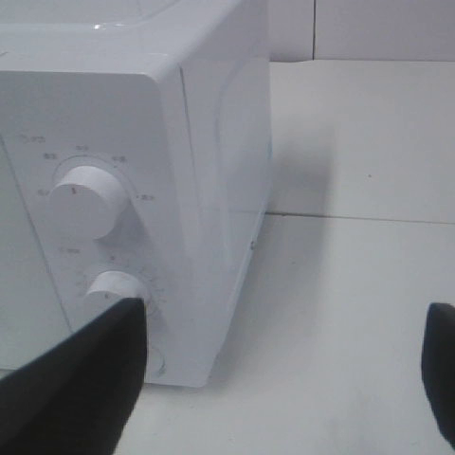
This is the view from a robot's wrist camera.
How much lateral travel brings the tool tip in line with the dial at (89,199)?
Answer: 106mm to the left
